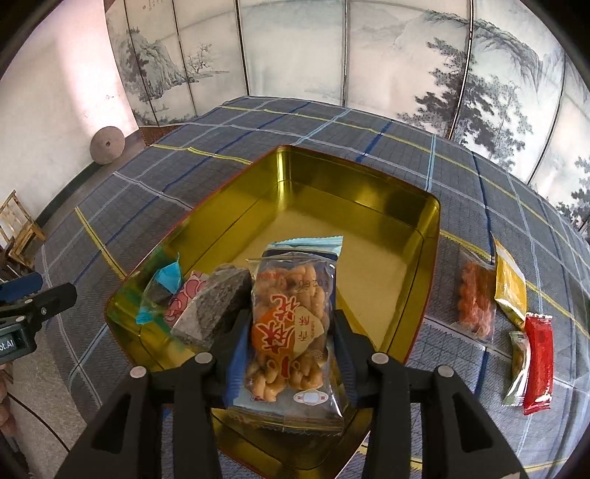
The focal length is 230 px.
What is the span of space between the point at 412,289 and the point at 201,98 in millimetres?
1515

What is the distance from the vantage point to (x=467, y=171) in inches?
11.45

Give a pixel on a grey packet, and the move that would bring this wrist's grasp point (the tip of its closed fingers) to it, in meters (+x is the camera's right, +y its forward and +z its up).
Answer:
(214,309), offset (-0.044, -0.009, 0.005)

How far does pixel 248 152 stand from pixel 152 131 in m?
1.915

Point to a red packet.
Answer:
(538, 353)

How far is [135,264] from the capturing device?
0.647 ft

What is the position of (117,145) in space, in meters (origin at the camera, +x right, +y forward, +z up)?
(-2.016, 1.829, 1.271)

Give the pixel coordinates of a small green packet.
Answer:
[518,364]

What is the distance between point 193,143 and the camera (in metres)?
0.358

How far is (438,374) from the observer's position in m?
0.061

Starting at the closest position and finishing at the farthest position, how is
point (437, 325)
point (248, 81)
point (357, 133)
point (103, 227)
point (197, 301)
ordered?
point (197, 301) < point (437, 325) < point (103, 227) < point (357, 133) < point (248, 81)

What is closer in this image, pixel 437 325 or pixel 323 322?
pixel 323 322

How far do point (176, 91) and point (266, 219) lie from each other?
1570 millimetres

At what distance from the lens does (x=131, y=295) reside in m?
0.135

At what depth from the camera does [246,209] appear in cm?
22.6

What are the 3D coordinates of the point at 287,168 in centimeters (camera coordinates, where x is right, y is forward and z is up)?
(-0.3, 23.9, 9.6)

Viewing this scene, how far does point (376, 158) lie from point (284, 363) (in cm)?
30.7

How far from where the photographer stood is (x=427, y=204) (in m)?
0.175

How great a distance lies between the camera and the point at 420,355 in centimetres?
13.7

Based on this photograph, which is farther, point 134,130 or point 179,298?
point 134,130

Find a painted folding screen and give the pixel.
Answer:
[332, 48]

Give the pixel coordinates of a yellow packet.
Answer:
(510, 283)

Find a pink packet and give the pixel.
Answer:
(182,306)
